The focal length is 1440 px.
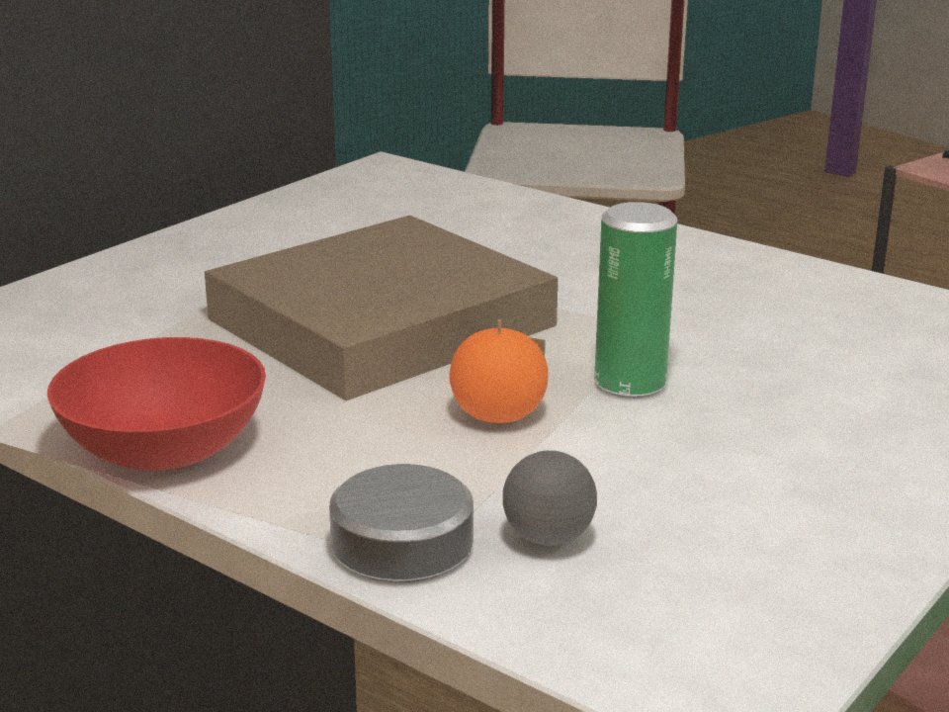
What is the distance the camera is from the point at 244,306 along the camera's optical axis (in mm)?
1114

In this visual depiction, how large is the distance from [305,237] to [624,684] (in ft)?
2.288

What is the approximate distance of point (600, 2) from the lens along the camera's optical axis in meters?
3.054

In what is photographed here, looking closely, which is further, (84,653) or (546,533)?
(84,653)

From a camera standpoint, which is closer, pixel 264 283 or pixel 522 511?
pixel 522 511

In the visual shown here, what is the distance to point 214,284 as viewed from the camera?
3.750 feet

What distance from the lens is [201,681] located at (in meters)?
1.704

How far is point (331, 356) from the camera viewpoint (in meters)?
1.035

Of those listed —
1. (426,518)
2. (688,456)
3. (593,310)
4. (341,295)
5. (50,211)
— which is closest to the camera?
(426,518)

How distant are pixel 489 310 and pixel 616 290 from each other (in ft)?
0.422

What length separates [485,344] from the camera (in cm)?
98.1

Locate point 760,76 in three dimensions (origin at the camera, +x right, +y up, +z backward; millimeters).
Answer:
(951, 928, -4789)

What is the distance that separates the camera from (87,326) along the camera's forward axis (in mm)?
1155

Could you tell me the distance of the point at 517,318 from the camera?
1126 millimetres

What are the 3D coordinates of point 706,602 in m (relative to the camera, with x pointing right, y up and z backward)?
(0.131, -0.139, -0.814)

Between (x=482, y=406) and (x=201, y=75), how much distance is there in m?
0.636

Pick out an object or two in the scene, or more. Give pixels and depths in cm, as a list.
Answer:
- bowl (157, 400): 101.0 cm

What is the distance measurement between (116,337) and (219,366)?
0.166 m
